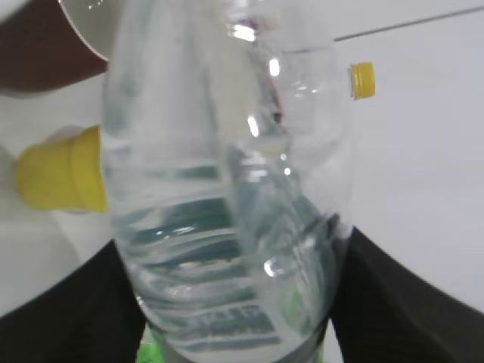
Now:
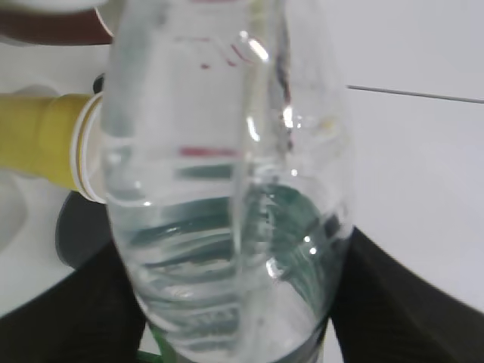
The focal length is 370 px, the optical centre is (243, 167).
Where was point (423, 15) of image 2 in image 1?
out of view
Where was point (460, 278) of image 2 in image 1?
out of view
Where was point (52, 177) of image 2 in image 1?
[92, 205]
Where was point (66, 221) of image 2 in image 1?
hidden
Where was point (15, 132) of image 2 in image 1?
[51, 173]
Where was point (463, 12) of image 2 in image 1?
out of view
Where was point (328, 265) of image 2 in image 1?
on the gripper
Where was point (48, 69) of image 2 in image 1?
[67, 108]
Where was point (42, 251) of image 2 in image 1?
hidden
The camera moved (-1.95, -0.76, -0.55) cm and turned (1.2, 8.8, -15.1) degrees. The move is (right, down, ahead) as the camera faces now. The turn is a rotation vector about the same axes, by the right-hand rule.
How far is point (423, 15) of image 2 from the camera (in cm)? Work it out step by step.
Same point in image 1: out of view, so can't triangulate
Estimated depth: about 42.1 cm
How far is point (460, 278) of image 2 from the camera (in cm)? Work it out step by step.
Same point in image 1: out of view, so can't triangulate
Estimated depth: about 52.5 cm
